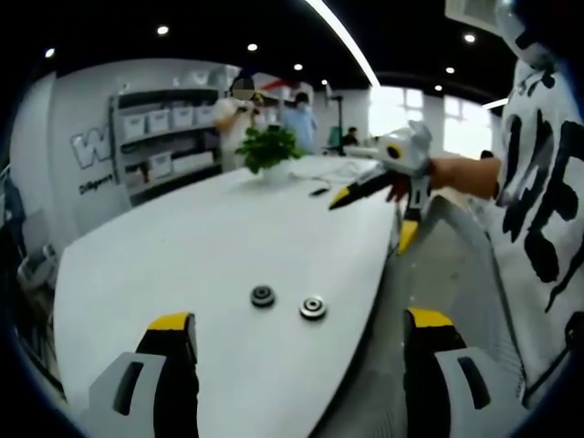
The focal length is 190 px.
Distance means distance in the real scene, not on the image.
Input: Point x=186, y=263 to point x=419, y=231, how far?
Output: The distance of point x=186, y=263 from point x=419, y=231 is about 51.9 centimetres.
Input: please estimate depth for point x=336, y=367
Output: Seen from the camera, point x=336, y=367 lies at a depth of 19.9 centimetres.
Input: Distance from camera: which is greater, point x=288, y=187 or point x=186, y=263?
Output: Out of point x=288, y=187 and point x=186, y=263, the one further from the camera is point x=288, y=187.
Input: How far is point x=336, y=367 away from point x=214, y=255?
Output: The Euclidean distance from point x=336, y=367 to point x=214, y=255 measures 36.4 centimetres.
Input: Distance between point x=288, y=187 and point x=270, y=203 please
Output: Point x=288, y=187 and point x=270, y=203 are 23.6 centimetres apart.
